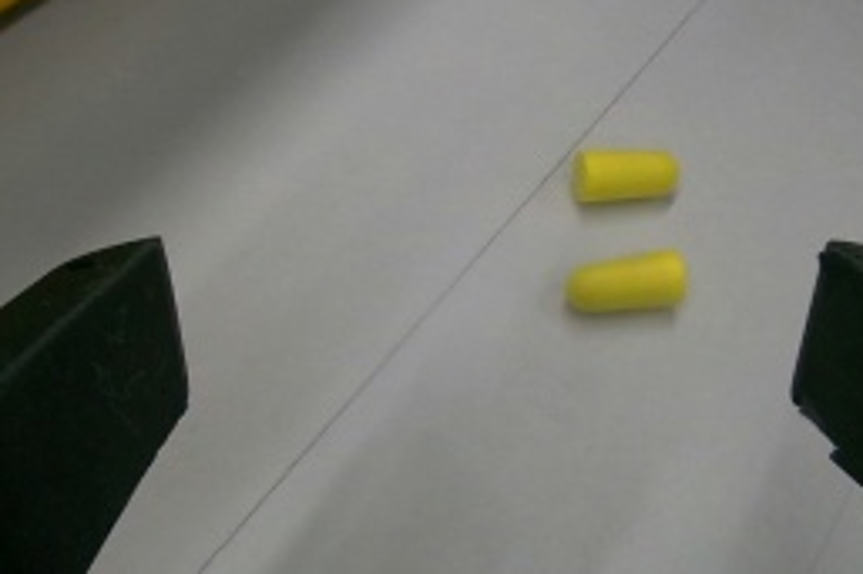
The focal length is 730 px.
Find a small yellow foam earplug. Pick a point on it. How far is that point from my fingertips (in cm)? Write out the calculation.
Where the fingertips would meet: pixel (472, 308), depth ≈ 10.8 cm
Small yellow foam earplug: pixel (619, 176), depth ≈ 17.0 cm
Ahead = object depth - fingertip depth = 17.0 - 10.8 = 6.2 cm
Right of the fingertips ≈ 3.7 cm
Down from the fingertips ≈ -3.3 cm
Total distance = sqrt(ahead^2 + right^2 + down^2) = sqrt(6.2^2 + 3.7^2 + (-3.3)^2) = 7.9 cm
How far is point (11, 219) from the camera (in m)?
0.173
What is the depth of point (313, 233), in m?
0.173
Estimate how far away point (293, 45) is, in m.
0.201
